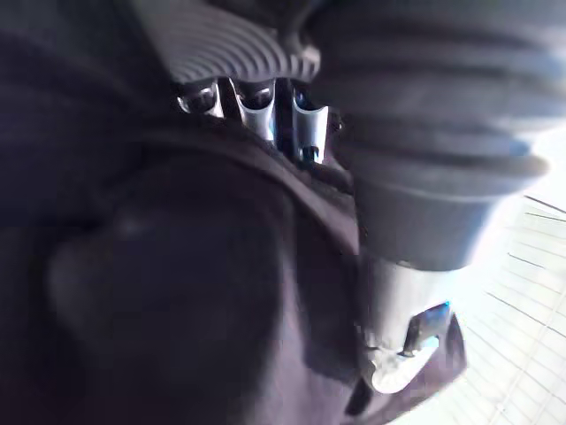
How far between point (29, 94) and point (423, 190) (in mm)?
101

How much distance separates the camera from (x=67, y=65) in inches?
2.81

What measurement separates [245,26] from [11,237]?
8.3 centimetres

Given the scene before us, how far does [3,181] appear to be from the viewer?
72 millimetres

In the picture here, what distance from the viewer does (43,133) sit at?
0.252 ft

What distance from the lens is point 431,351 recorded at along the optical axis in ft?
0.222

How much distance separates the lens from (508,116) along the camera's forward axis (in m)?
0.041

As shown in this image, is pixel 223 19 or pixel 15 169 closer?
pixel 223 19

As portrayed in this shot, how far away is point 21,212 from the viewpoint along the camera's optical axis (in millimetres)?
76

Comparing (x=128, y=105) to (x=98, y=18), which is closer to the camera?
(x=98, y=18)

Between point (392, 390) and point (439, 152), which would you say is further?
point (392, 390)

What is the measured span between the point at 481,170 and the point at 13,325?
4.28 inches

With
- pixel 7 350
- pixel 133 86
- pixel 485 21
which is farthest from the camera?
pixel 133 86

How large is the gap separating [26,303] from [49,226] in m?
0.022

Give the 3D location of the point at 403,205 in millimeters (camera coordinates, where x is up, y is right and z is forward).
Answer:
(3, 22, 52)

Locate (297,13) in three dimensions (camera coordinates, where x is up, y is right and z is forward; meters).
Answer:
(0.036, 0.001, 0.046)

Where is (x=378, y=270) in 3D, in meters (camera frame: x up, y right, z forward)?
(-0.012, 0.021, 0.064)

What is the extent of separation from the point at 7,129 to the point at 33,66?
18 millimetres

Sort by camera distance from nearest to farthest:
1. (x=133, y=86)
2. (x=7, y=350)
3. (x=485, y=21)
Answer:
(x=485, y=21) → (x=7, y=350) → (x=133, y=86)

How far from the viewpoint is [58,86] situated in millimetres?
74

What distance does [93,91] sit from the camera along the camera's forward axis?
0.259 feet

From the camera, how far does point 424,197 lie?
0.049 m

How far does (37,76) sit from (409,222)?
0.100m
